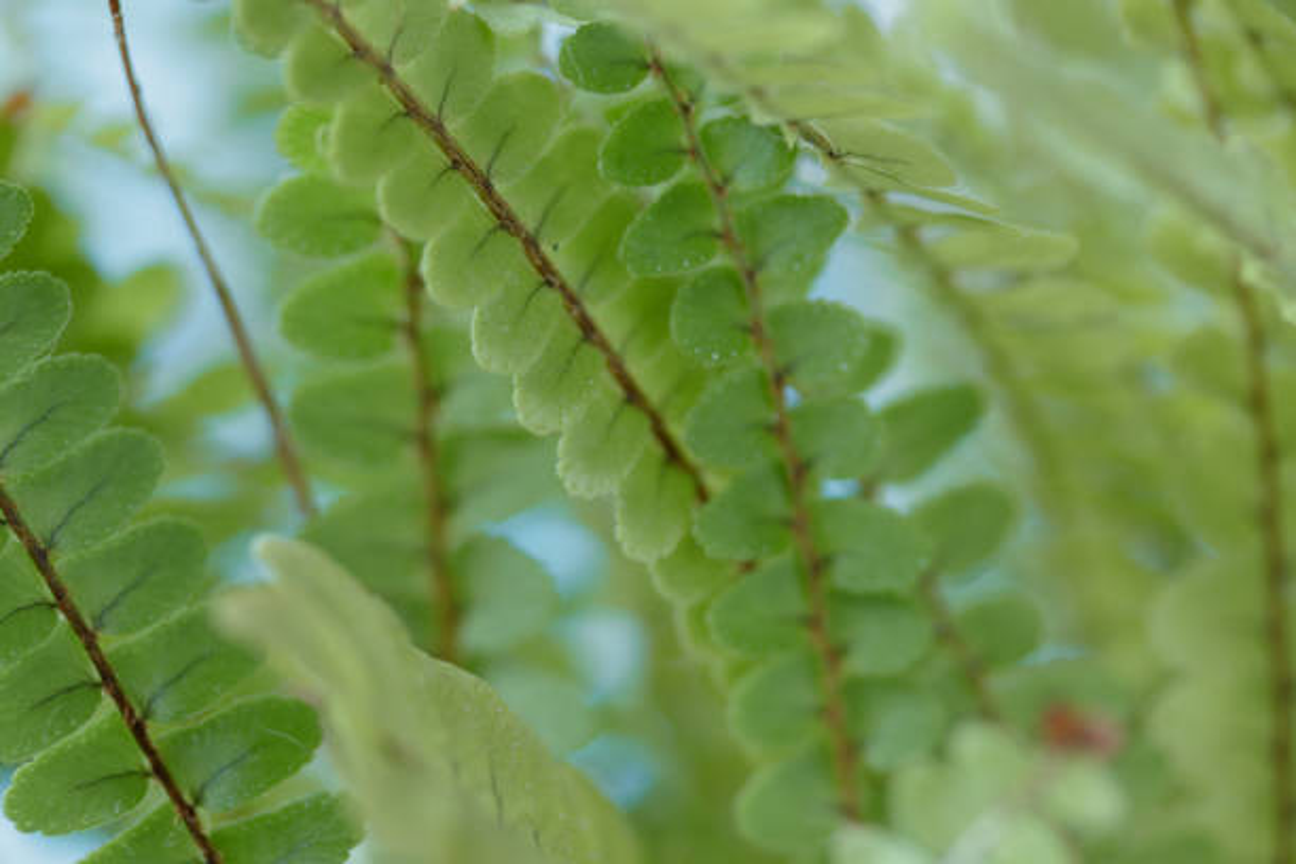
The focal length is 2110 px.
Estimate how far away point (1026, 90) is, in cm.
18.7
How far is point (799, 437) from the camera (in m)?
0.221
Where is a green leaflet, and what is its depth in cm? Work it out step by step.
Position in the image: (242, 750)
Edges: (176, 776), (316, 723)
Span in pixels = √((316 - 176)² + (776 - 723)²) = 150 px
Real span ≈ 1.4 cm
Depth = focal length · real span / span in pixels = 2110 · 1.4 / 150 = 19.7 cm
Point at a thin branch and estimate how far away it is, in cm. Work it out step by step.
Position in the image: (788, 447)
Edges: (655, 54), (858, 816)
Span in pixels = √((858 - 655)² + (816 - 54)²) = 789 px
Real span ≈ 8.6 cm
Depth = focal length · real span / span in pixels = 2110 · 8.6 / 789 = 23.0 cm
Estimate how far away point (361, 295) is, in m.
0.231
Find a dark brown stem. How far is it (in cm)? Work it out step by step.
Position in the image: (1265, 502)
Edges: (1182, 1), (1290, 858)
Span in pixels = √((1290 - 1182)² + (858 - 1)²) = 864 px
Real span ≈ 10.9 cm
Depth = focal length · real span / span in pixels = 2110 · 10.9 / 864 = 26.6 cm
